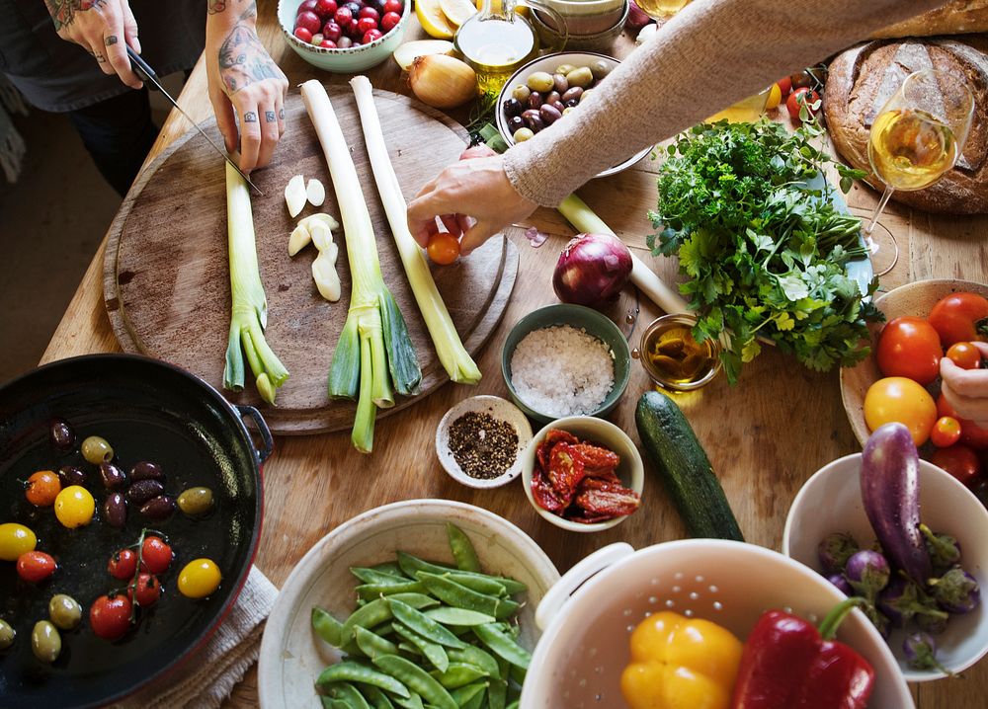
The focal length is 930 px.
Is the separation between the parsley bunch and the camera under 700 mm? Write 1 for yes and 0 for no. 0
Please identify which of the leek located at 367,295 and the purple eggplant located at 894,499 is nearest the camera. The purple eggplant.
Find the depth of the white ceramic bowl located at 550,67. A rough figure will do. 1072 mm.
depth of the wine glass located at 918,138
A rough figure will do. 872 mm.
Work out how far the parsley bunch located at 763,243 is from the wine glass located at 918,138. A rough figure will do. 180 mm.
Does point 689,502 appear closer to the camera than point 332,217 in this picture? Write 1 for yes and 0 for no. 1
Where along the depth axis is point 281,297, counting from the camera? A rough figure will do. 963 mm.
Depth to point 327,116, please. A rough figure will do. 1057 mm.
